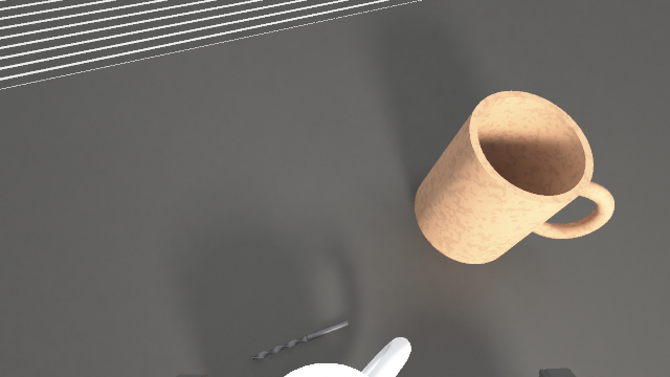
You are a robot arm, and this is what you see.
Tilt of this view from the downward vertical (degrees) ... 31 deg
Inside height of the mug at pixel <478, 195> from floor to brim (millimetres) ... 88 mm
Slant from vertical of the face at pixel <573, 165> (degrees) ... 0 deg
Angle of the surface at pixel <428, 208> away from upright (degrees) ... 0 deg
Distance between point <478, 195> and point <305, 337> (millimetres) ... 129 mm
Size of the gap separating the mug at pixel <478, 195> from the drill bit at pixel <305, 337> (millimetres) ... 82 mm
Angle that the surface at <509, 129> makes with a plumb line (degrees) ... 0 deg
